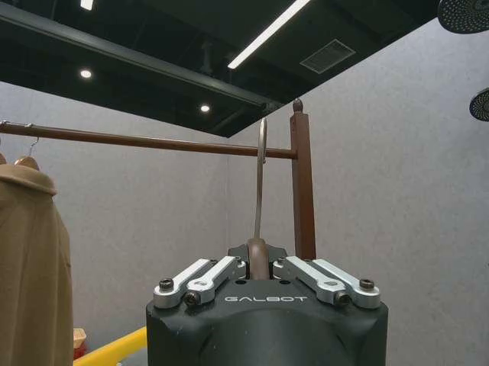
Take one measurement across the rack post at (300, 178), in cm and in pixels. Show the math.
Real size ≈ 4.6 cm
Edge pixels: (293, 179), (312, 178)
Apparent size = sqrt((312 - 293)^2 + (179 - 178)^2) = 19 px
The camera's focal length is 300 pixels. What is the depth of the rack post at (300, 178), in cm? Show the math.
Distance = focal length * real size / apparent size = 300 * 4.6 / 19 = 72.6 cm
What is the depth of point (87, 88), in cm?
525.2
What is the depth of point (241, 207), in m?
2.467
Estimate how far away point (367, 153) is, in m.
1.529
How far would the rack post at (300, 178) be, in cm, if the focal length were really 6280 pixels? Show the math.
Distance = focal length * real size / apparent size = 6280 * 4.6 / 19 = 1520.4 cm
